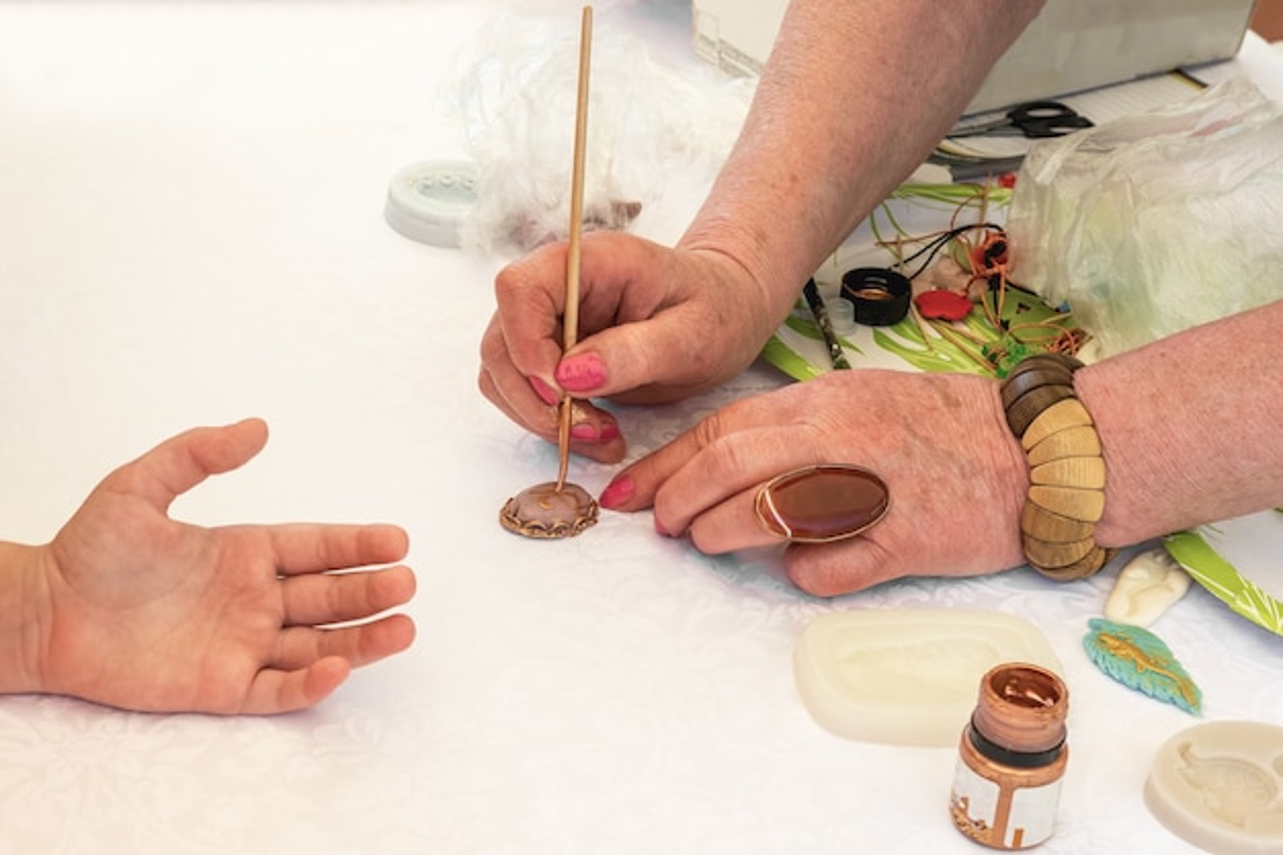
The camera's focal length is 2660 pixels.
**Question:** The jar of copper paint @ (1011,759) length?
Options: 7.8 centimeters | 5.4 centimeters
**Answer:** 5.4 centimeters

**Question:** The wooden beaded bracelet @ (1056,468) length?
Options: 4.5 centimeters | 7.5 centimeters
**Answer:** 7.5 centimeters

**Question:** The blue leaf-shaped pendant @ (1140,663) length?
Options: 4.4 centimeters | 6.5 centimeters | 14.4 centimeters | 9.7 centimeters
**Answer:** 4.4 centimeters

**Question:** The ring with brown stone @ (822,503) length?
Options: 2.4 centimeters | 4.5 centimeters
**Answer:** 4.5 centimeters

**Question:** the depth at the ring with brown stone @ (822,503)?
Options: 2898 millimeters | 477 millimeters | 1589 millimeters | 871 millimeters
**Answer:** 871 millimeters

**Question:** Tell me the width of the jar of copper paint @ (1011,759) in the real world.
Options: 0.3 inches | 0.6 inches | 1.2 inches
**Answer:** 1.2 inches

